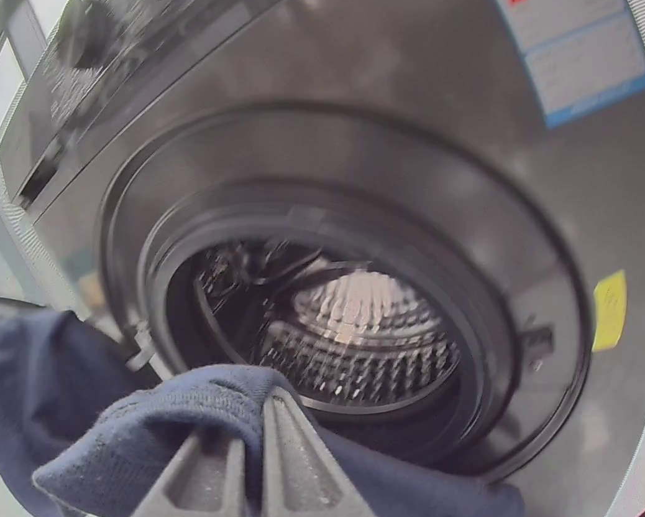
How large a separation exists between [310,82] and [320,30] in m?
0.03

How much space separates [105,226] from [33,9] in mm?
1735

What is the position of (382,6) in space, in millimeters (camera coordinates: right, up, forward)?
(34, 116, 126)

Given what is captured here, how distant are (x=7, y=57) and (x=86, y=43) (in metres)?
1.94

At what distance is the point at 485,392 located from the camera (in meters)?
0.23

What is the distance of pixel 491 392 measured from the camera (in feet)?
0.77

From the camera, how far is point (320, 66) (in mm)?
149

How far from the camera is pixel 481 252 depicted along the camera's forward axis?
0.19m

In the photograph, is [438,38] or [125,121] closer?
[438,38]

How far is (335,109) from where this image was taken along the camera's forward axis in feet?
0.53

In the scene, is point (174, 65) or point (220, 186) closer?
point (174, 65)

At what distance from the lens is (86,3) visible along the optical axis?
5.50 inches

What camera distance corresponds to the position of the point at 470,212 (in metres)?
0.17

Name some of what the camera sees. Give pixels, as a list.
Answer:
- fabric (193, 415)

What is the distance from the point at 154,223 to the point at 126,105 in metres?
0.10

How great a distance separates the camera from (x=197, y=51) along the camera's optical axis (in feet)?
0.51

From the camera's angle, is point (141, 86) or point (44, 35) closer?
point (141, 86)

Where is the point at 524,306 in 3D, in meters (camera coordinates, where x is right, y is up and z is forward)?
(0.128, -0.032, 0.195)
